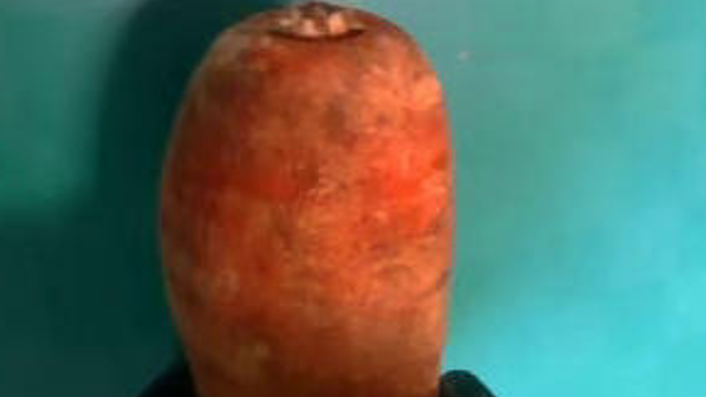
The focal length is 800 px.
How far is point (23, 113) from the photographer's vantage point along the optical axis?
0.08 metres

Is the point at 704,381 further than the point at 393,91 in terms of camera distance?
Yes

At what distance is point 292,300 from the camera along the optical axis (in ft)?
0.23

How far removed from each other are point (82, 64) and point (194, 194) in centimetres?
1.9

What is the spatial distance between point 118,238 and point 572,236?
6.2 centimetres

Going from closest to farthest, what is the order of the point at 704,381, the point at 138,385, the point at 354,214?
the point at 354,214
the point at 138,385
the point at 704,381

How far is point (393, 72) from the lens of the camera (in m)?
0.07

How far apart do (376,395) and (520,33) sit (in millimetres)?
46

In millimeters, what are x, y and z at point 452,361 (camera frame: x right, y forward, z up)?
(14, 113, -22)

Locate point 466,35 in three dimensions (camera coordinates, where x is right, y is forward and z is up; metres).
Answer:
(0.013, 0.092, 0.019)

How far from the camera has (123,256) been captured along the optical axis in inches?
3.46

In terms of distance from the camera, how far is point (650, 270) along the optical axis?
4.79 inches

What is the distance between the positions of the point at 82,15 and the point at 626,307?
8.9 cm

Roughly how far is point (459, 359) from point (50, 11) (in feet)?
0.23

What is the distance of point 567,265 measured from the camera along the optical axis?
0.375ft

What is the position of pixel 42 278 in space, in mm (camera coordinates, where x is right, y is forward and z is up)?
(-33, 85, -8)

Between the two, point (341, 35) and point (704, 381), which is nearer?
point (341, 35)

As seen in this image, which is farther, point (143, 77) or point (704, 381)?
point (704, 381)

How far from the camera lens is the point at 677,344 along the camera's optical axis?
0.13 metres

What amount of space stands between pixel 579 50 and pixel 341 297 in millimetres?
50

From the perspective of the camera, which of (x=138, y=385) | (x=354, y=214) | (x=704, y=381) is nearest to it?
(x=354, y=214)

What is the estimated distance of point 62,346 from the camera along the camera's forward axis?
0.09 metres

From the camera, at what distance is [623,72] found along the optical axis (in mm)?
104
